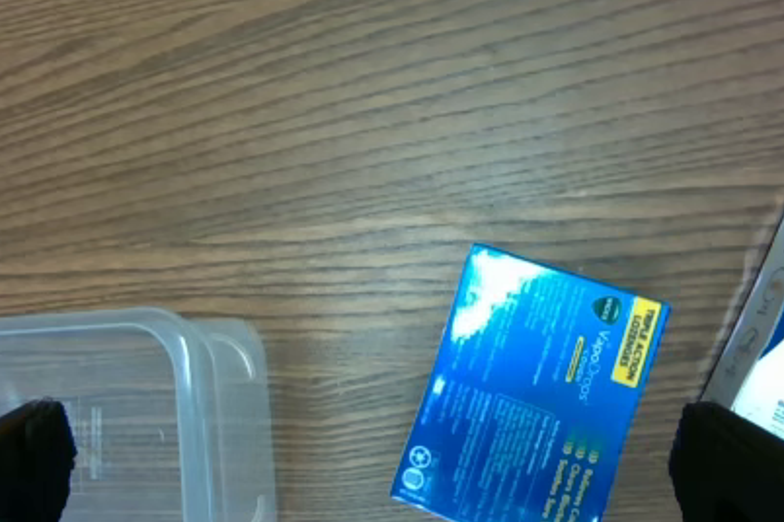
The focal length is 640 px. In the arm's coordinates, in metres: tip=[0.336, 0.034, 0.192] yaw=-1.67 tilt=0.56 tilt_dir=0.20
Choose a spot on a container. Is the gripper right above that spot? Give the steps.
Container: pixel (155, 374)
Where the gripper would land: (439, 333)
Gap right in the image ~ -0.145 m
Gap up in the image ~ -0.027 m
Image right, in the arm's axes = (cos(yaw), sin(yaw)) = (cos(-1.67), sin(-1.67)) = (-0.099, -0.995)
Image up, in the arm's axes = (-sin(yaw), cos(yaw)) = (0.995, -0.099)
Move = gap right * image right + gap up * image up = -0.145 * (-0.099, -0.995) + (-0.027) * (0.995, -0.099) = (-0.013, 0.147) m
Goal = tip + move = (0.336, 0.034) + (-0.013, 0.147) = (0.323, 0.181) m
Distance to move = sqrt((-0.013)**2 + 0.147**2) = 0.148 m
Lined up (within 0.02 m)? 0.148 >= 0.02, so no
